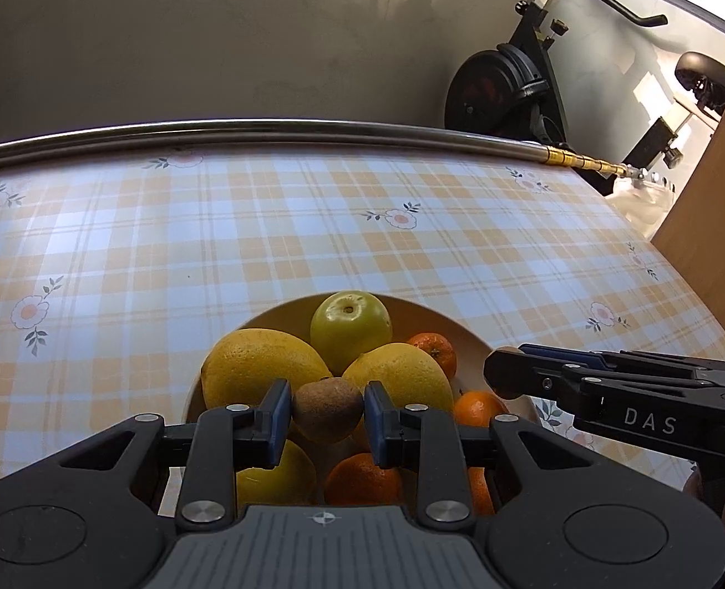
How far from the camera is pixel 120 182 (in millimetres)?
337

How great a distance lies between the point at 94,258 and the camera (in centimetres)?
26.6

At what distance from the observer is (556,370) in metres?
0.176

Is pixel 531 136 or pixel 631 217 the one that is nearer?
pixel 631 217

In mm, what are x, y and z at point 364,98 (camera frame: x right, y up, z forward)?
(17, 735, 1450)

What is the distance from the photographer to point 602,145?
3.762ft

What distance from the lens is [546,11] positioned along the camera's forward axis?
0.961m

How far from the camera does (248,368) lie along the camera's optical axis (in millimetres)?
176

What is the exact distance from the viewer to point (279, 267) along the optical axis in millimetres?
304

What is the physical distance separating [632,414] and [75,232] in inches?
15.06

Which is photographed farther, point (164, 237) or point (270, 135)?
point (270, 135)

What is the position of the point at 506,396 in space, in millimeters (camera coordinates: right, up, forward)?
(76, -53, 205)

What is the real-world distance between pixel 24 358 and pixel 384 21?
1.474 meters

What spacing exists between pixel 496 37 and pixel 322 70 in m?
0.740

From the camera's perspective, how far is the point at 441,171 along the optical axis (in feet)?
1.561

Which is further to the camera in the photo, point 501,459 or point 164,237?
point 164,237

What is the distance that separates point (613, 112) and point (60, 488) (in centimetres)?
149.2
